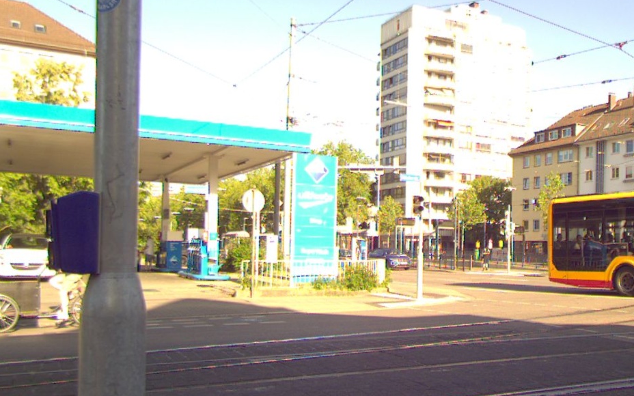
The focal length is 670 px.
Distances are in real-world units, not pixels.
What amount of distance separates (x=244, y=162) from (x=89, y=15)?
95.1ft

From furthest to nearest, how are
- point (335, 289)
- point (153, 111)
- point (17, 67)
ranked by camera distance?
1. point (17, 67)
2. point (153, 111)
3. point (335, 289)

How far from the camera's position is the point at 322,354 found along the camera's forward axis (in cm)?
827

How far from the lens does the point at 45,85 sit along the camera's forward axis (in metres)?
55.3

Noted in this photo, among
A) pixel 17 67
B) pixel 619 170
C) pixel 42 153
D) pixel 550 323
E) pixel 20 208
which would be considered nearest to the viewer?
pixel 550 323

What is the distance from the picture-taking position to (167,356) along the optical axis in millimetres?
8126

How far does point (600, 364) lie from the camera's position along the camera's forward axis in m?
7.26

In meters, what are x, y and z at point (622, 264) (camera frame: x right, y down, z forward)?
(9.52, 1.99, 19.94)

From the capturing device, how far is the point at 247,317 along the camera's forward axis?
12.8m

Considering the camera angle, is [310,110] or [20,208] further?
[20,208]

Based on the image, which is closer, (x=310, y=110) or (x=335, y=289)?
(x=335, y=289)

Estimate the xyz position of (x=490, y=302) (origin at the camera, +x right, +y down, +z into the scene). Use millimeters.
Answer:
(4299, 2475, 16168)

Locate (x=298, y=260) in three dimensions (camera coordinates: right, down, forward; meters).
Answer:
(-0.52, 1.78, 19.85)

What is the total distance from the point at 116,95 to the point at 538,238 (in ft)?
76.4

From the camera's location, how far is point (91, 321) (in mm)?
12678

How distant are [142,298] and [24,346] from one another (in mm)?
7059

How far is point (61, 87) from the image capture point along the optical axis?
179 ft

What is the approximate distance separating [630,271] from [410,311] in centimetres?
973

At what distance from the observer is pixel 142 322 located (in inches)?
485

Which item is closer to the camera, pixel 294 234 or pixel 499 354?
pixel 499 354

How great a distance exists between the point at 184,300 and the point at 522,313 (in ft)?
25.7

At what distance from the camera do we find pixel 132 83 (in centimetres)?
183

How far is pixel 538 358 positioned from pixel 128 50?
22.6 feet
